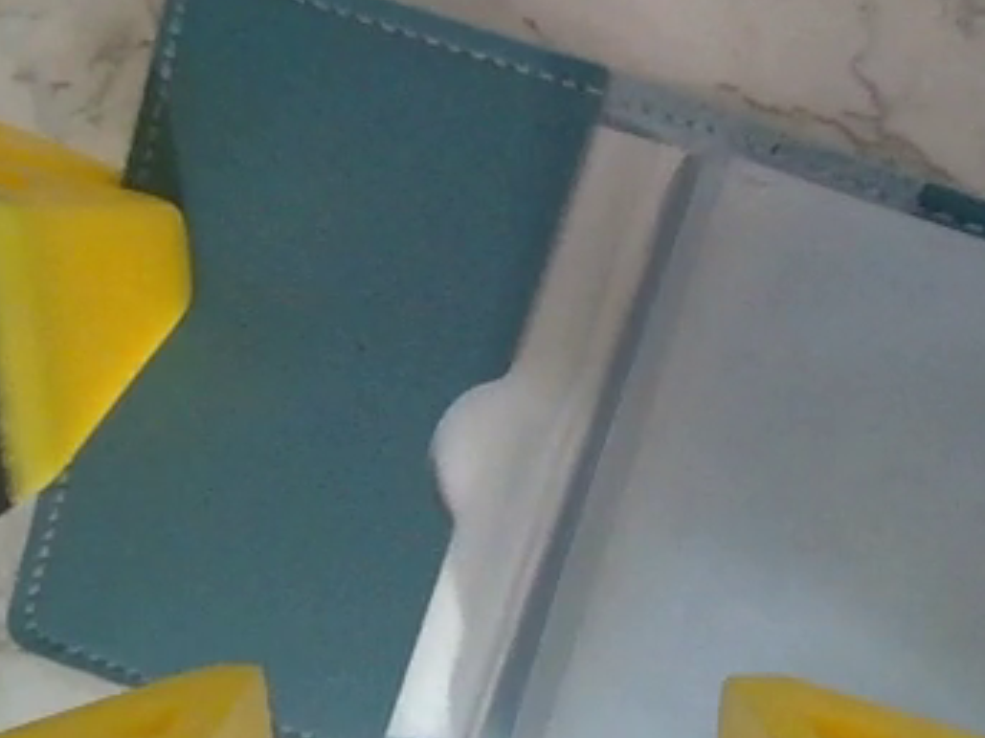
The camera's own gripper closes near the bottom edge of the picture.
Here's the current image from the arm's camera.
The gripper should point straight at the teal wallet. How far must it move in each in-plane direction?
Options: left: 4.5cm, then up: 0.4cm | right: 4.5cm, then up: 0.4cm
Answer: right: 4.5cm, then up: 0.4cm
